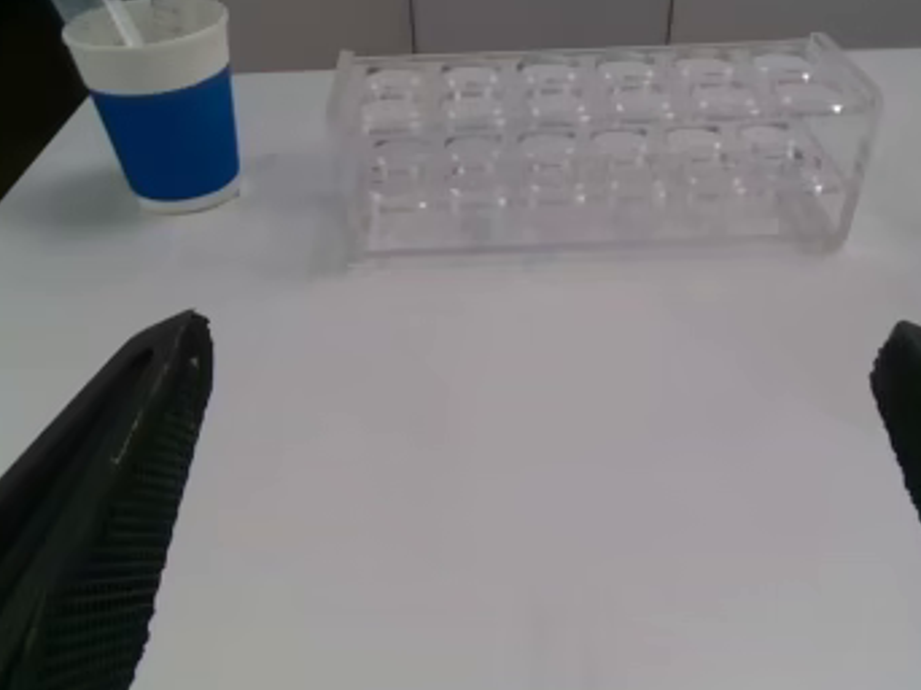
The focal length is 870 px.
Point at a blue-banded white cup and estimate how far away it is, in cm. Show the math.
Location: (157, 82)
Opposite edges: (100, 117), (230, 97)
Size in the image = sqrt((230 - 100)^2 + (117 - 97)^2) = 132 px
Actual size: about 6.4 cm
Depth = focal length * actual size / size in the image = 870 * 6.4 / 132 = 42.2 cm
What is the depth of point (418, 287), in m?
0.399
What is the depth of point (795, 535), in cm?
28.5
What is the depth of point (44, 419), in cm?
34.1
